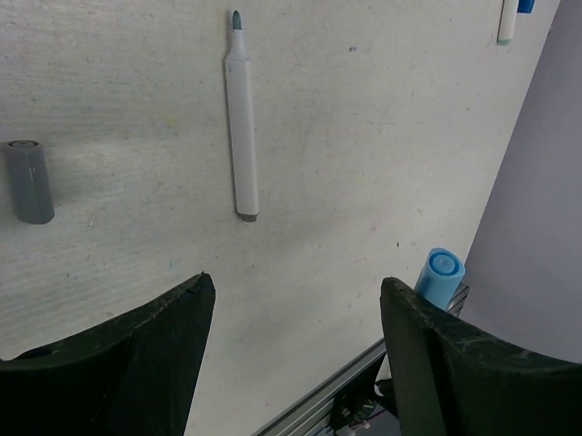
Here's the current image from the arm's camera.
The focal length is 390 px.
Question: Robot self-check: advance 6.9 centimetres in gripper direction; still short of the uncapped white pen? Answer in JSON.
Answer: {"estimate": true}

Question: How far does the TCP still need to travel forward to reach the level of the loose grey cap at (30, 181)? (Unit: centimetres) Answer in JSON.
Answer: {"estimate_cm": 2.6}

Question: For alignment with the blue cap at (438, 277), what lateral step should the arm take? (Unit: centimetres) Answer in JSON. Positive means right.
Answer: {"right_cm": 4.5}

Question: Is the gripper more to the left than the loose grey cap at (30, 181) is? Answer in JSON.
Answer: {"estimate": false}

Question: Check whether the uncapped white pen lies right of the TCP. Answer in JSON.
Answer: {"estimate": false}

